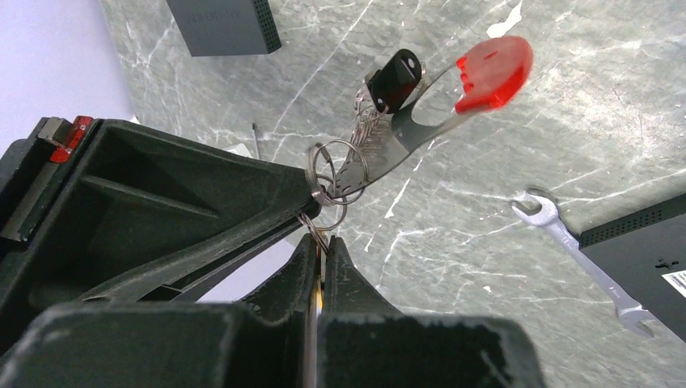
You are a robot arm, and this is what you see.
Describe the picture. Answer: A black gripper holds a metal ring with keys and a red-tipped metal item above a grey marbled surface, where a wrench and dark boxes lie.
Can you tell me whether the surface at column 315, row 98 or the wrench seen at column 578, row 258 is closer to the camera? Use a full sentence. Answer: The wrench seen at column 578, row 258 is the nearer one.
From this vantage point, how far off is the surface at column 219, row 136? Tell me briefly. Answer: It's 25.6 in away.
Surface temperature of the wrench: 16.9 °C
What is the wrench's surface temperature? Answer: The wrench's surface temperature is 16.9 °C.
Camera-to-surface at column 268, row 348 range? Tell me briefly. Answer: 1.8 in from the camera.
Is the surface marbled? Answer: Yes, grey with white veins.
What's the depth of the surface at column 273, row 214 in this frame? Tell me briefly. Answer: The depth is 4.9 in.
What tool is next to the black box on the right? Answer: Wrench
